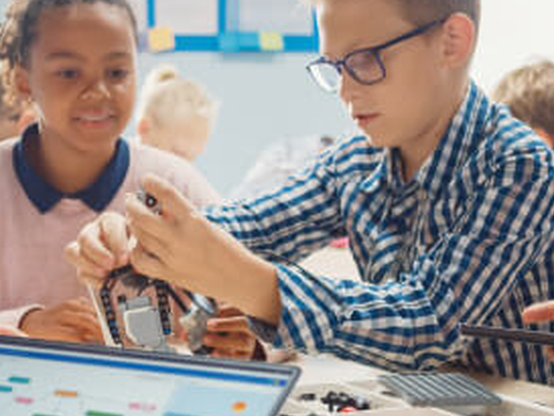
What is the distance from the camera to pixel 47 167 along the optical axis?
2.07m

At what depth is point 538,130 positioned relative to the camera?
3.02 metres

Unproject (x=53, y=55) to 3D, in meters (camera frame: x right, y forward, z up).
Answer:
(-0.39, 2.01, 0.27)

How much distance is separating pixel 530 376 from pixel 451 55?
51 centimetres

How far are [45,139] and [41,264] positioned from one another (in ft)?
0.78

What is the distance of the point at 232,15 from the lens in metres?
4.28

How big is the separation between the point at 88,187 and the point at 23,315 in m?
0.42

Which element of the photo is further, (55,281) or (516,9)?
(516,9)

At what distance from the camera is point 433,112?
1.78 m

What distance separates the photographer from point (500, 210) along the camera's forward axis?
1583 millimetres

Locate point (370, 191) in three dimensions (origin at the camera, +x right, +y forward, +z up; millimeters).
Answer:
(151, 1843, 26)

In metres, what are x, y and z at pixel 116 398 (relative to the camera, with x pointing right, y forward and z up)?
(-0.12, 0.89, -0.15)

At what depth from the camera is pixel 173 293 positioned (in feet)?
5.58

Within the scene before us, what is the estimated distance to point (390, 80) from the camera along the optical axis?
175 cm

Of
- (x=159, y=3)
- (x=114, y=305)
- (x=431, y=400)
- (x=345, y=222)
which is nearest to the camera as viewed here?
(x=431, y=400)

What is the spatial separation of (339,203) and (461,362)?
16.1 inches

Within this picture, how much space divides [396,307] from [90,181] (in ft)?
2.51

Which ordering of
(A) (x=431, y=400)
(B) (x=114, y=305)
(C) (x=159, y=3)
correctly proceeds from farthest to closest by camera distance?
1. (C) (x=159, y=3)
2. (B) (x=114, y=305)
3. (A) (x=431, y=400)

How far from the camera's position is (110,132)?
2018 mm

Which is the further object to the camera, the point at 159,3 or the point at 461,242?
the point at 159,3

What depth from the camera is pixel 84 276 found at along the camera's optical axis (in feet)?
5.18

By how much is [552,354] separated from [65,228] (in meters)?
0.95

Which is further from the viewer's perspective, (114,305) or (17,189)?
(17,189)
